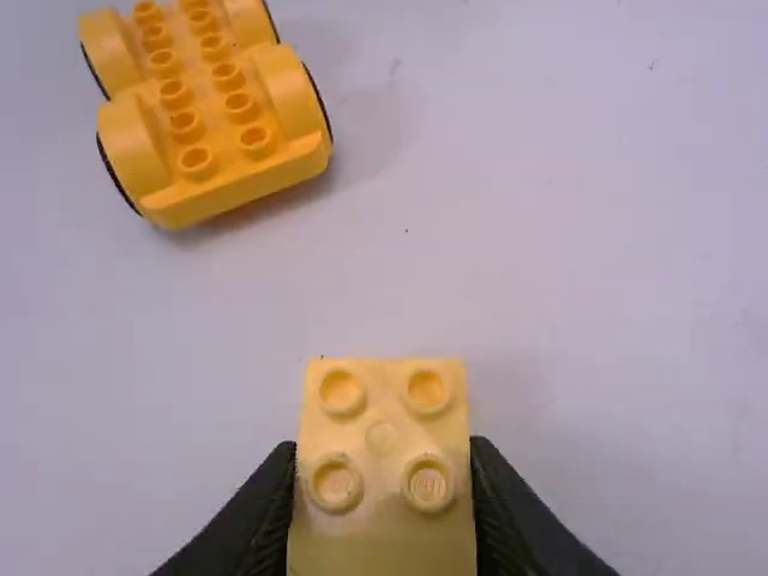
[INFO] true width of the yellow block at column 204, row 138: 5 cm
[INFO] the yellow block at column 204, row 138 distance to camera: 13 cm
